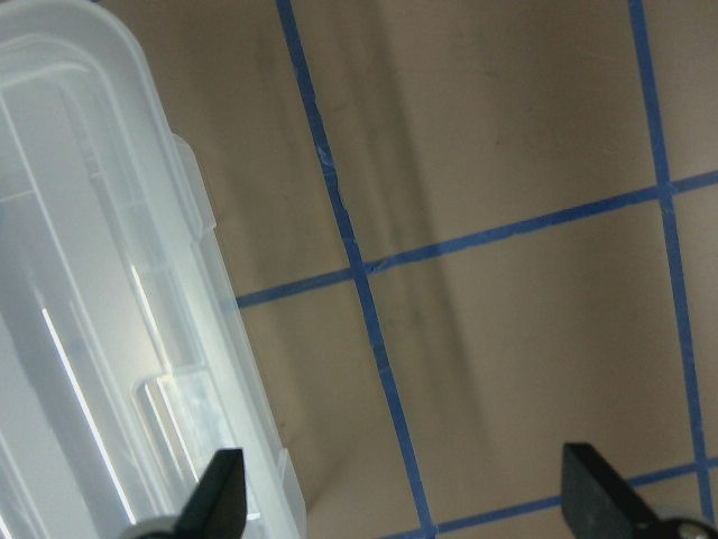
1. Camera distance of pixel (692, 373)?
42.2 cm
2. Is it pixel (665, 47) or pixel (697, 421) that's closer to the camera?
Pixel (665, 47)
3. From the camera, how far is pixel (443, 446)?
43.3 cm
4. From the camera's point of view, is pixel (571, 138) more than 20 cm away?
Yes
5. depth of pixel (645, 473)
44.1 cm
